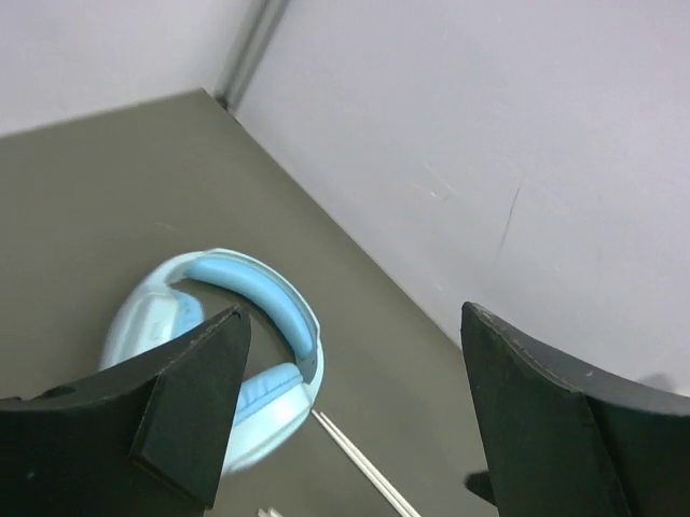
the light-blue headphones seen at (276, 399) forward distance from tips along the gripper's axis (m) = 0.039
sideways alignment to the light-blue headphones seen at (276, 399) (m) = left 0.056
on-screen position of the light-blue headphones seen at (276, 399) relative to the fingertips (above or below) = below
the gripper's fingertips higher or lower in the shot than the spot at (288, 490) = higher
